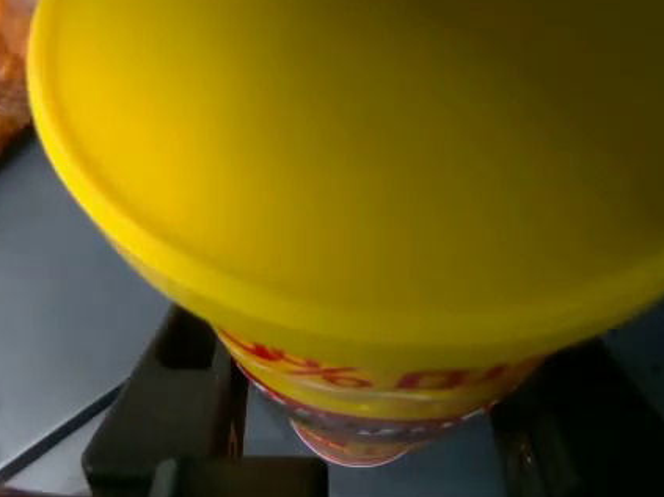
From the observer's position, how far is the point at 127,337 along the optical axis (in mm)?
269

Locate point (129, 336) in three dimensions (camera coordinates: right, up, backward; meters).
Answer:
(-0.106, -0.046, -0.269)

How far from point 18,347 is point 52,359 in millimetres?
22

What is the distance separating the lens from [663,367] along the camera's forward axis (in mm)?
240

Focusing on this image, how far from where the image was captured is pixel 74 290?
11.15 inches

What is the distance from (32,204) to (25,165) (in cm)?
3.4

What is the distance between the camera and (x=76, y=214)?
31.0 centimetres

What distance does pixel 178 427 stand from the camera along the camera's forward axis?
0.248 ft

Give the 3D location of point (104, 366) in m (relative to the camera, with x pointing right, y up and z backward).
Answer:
(-0.116, -0.060, -0.262)

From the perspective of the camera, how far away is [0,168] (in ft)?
1.074

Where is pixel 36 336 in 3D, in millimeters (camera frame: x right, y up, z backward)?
(-156, -47, -270)

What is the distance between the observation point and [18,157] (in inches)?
13.07

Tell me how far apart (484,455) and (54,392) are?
20.9 centimetres

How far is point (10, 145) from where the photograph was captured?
13.27 inches

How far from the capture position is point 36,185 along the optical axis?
1.052 feet

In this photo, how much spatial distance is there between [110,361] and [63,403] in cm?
2.9
